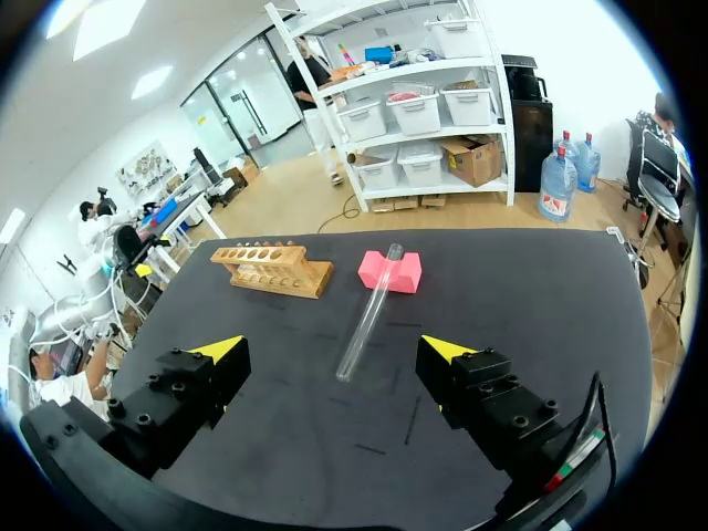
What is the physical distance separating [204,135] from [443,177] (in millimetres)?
4979

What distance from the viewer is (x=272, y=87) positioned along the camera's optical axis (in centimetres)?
307.5

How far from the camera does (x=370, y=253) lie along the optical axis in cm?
34.2

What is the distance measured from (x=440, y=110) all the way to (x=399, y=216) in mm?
839

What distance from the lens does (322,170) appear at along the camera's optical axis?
2.891 meters

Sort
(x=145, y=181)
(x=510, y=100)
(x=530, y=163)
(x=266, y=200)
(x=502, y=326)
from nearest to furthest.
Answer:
(x=502, y=326)
(x=510, y=100)
(x=530, y=163)
(x=266, y=200)
(x=145, y=181)

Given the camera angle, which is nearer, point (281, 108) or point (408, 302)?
point (408, 302)

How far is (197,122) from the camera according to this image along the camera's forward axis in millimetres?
3768

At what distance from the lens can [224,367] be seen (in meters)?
0.078

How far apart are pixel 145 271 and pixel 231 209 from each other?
3.317m

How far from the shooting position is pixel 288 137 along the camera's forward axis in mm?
3979

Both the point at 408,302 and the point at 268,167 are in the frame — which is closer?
the point at 408,302

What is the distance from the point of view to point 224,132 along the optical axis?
387.4cm

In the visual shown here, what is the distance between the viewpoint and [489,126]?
0.982 m

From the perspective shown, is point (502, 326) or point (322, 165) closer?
point (502, 326)

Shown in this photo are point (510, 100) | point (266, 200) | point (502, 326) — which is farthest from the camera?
point (266, 200)

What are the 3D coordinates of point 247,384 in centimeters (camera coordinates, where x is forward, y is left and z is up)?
(29.8, 14.1, -19.3)

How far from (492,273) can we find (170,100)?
606.9cm

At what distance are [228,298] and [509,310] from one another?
0.510 meters

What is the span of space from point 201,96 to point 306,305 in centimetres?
522.0

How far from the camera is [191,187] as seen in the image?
3.632 m

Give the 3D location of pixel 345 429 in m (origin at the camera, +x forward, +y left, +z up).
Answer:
(0.214, -0.007, -0.196)

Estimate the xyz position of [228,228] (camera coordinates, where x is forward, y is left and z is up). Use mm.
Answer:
(2868, 1491, 393)
